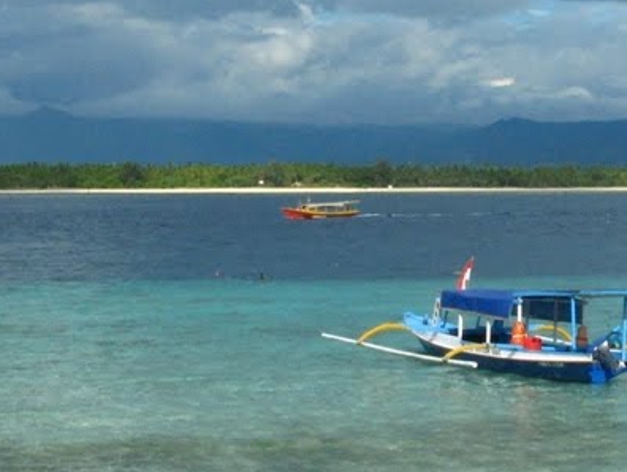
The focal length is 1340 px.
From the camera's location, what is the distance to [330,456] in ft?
102

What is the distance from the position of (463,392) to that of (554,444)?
8563 millimetres

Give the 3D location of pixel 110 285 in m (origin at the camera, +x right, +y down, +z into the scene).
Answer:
(-11.65, 2.89, 79.30)

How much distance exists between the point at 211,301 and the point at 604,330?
2117cm

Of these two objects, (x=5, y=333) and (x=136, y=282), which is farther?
(x=136, y=282)

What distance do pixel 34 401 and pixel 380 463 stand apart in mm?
13784

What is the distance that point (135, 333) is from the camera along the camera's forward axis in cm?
5643

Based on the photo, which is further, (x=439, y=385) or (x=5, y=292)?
(x=5, y=292)

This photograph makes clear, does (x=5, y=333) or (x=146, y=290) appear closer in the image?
(x=5, y=333)

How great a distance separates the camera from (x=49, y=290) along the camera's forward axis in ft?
253

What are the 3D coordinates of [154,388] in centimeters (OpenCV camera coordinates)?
(-481, 469, 4190)

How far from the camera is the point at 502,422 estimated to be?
35611 mm

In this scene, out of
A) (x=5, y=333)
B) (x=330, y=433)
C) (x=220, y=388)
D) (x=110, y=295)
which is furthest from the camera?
(x=110, y=295)

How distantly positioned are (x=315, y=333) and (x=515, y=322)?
13.0 m

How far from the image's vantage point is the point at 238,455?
31471 mm

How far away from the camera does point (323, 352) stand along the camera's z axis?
4977 centimetres

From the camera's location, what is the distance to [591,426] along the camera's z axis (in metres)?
34.6

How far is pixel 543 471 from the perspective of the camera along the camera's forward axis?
29086 mm

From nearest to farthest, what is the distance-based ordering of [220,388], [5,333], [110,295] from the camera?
[220,388] → [5,333] → [110,295]

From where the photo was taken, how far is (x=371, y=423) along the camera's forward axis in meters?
35.5

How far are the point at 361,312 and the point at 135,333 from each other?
11873mm

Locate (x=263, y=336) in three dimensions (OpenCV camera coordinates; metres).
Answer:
(-1.97, 4.09, 54.96)

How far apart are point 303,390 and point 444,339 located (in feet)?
24.5
